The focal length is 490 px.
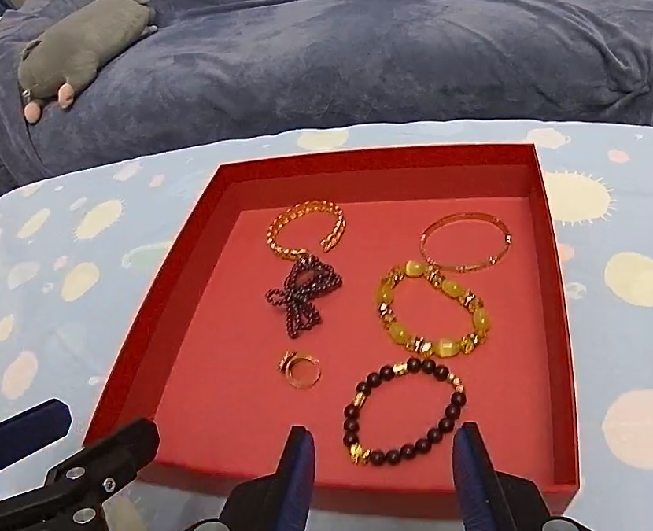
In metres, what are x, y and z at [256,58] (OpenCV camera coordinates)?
(-0.141, -0.401, 0.880)

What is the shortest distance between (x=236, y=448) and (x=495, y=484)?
0.199 m

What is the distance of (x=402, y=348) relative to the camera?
0.909ft

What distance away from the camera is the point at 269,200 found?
39.7 centimetres

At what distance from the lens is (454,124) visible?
1.438 feet

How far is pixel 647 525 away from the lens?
0.549 ft

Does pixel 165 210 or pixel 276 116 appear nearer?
pixel 165 210

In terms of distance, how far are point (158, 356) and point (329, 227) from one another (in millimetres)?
156

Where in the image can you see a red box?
(553,296)

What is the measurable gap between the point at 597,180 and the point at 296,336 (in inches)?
10.30

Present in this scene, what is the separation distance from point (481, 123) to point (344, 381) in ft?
0.945

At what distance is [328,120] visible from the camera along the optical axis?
2.882 feet

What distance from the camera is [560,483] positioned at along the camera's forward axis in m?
0.179

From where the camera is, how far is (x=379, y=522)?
0.209 m

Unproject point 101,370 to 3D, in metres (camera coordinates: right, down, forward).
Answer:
(-0.168, 0.072, 0.328)

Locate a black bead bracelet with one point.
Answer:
(403,413)

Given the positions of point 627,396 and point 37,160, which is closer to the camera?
point 627,396

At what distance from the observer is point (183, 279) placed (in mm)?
331

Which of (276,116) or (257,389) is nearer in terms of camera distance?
(257,389)
